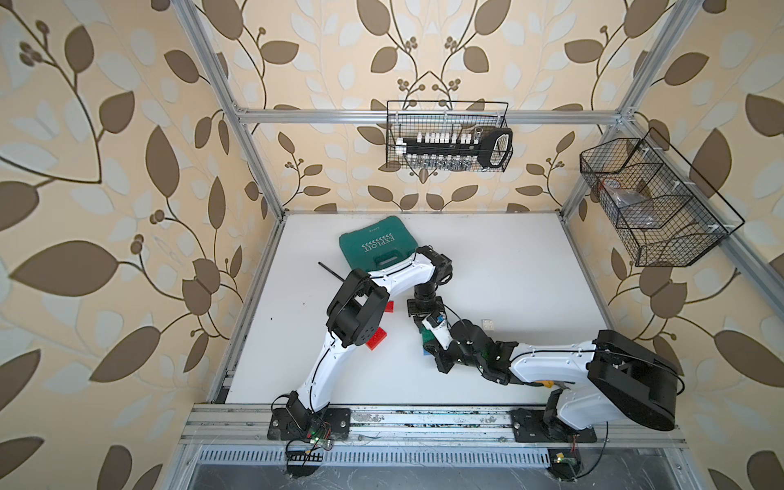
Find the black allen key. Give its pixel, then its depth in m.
(326, 268), 1.060 m
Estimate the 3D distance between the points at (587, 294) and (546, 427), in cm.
47.6
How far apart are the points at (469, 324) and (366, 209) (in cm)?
73.4
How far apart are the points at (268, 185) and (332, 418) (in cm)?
83.4
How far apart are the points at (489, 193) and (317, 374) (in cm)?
90.1
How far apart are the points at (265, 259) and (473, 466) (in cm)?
94.3
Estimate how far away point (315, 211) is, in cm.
126.5
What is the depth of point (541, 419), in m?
0.749
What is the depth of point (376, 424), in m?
0.768
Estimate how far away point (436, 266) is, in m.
0.715
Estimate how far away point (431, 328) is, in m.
0.761
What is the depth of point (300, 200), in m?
1.219
